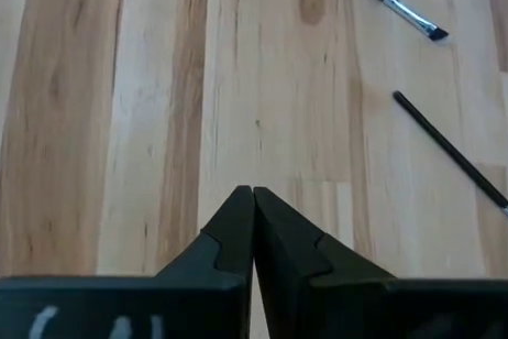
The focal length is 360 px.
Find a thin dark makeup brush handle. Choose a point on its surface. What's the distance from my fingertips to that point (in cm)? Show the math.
Where the fingertips would meet: pixel (257, 206), depth ≈ 11.0 cm
Thin dark makeup brush handle: pixel (489, 189), depth ≈ 22.7 cm
Forward = object depth - fingertip depth = 22.7 - 11.0 = 11.7 cm
Right of the fingertips ≈ 16.1 cm
Down from the fingertips ≈ 1.0 cm
Distance = √(forward² + right² + down²) = √(11.7² + 16.1² + 1.0²) = 19.9 cm
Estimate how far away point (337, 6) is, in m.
0.22
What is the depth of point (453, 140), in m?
0.23
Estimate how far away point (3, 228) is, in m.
0.14
